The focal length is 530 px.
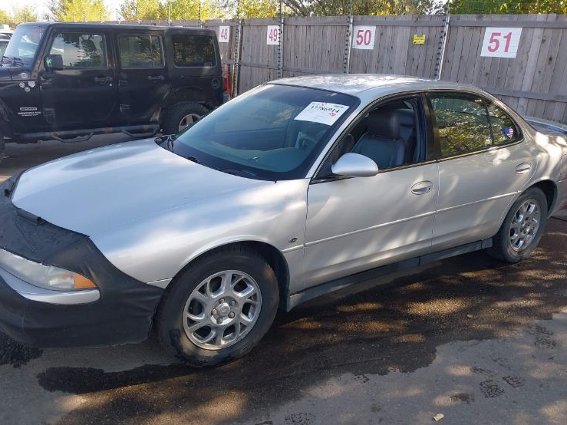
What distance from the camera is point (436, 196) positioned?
3.98 meters

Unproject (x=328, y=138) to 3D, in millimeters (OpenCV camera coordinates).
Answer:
(299, -489, 3518)

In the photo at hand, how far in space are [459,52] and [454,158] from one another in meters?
5.91

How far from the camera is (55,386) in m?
3.01

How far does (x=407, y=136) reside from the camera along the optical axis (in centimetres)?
400

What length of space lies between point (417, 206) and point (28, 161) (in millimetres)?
6852

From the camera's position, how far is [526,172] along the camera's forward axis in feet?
15.1

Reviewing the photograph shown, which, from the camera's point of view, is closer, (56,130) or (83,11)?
(56,130)

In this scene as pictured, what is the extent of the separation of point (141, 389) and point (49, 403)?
0.49m

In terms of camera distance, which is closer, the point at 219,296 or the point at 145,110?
the point at 219,296

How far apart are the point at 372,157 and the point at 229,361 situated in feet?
5.79

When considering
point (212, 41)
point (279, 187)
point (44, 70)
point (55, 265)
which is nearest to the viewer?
point (55, 265)

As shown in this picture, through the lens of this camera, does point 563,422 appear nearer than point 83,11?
Yes

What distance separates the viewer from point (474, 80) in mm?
9092

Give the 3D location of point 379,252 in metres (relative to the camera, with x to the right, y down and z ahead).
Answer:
(0.69, 0.28, 3.82)

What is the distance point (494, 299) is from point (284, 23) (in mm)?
9901

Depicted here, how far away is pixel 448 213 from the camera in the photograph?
13.6 ft

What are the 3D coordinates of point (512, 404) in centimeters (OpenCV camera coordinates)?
(131, 110, 304)

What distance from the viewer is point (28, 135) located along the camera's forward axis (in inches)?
301

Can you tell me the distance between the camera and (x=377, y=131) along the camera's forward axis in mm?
4009

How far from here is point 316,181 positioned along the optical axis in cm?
339

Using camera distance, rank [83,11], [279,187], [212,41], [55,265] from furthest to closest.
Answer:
[83,11], [212,41], [279,187], [55,265]

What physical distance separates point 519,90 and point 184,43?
18.1ft
